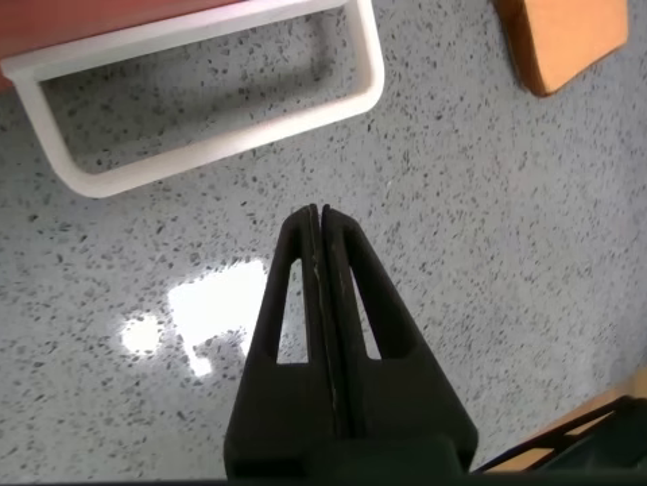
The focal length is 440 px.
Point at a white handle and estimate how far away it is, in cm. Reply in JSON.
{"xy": [54, 61], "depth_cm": 14.4}
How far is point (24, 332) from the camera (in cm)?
20.8
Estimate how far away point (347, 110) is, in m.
0.197
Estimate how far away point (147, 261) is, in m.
0.222
